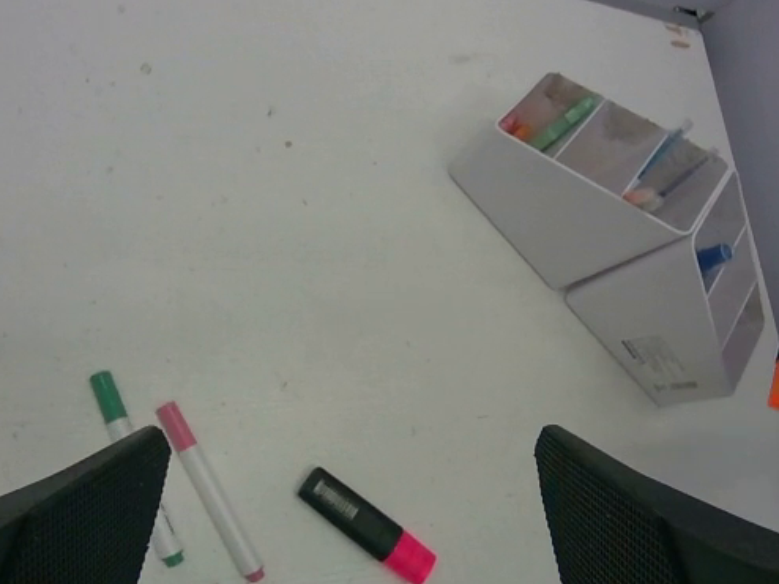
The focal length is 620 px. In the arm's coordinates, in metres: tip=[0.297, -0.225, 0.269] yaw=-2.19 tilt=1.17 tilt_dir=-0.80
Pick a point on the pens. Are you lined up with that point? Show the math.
Pens: pixel (207, 490)
Spot straight below the gripper: (190, 519)
Error right in the picture ~ 0.008 m
Error up in the picture ~ 0.017 m
Picture right, in the arm's axes = (cos(yaw), sin(yaw)) = (cos(-2.19), sin(-2.19)) = (-0.580, -0.814)
Picture up, in the arm's axes = (-sin(yaw), cos(yaw)) = (0.814, -0.580)
Move = error right * picture right + error up * picture up = 0.008 * (-0.580, -0.814) + 0.017 * (0.814, -0.580) = (0.009, -0.016) m
Target = tip + move = (0.297, -0.225) + (0.009, -0.016) = (0.306, -0.241) m
Length of the move = sqrt(0.009**2 + (-0.016)**2) = 0.018 m
Lined up (within 0.02 m)? 0.018 < 0.02, so yes
